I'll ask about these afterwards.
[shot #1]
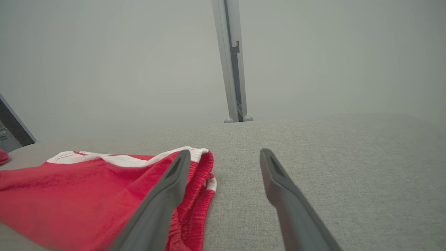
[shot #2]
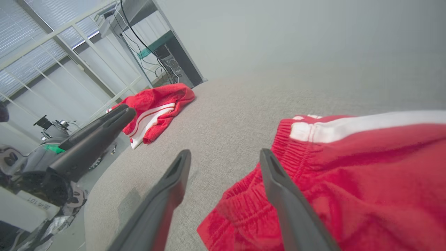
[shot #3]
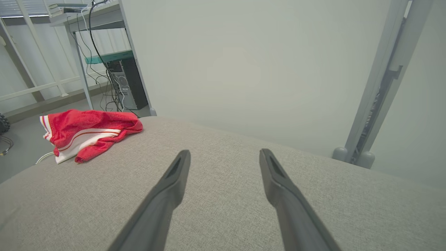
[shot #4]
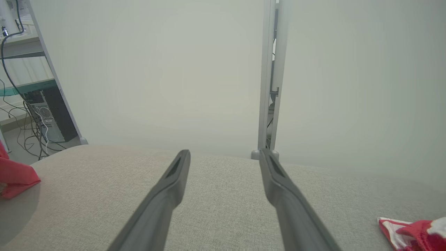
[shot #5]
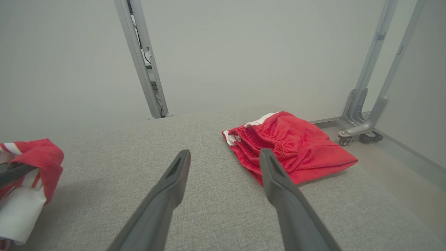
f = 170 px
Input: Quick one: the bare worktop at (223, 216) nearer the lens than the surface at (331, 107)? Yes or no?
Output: Yes
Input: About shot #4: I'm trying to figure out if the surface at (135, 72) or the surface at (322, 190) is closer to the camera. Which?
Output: surface at (322, 190)
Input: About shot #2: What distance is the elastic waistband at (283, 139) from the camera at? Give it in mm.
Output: 138
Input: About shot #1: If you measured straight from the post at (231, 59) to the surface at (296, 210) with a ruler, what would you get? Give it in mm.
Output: 592
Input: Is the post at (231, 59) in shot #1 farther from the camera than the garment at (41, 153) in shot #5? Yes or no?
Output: Yes
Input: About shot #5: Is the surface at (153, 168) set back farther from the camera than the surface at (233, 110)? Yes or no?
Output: No
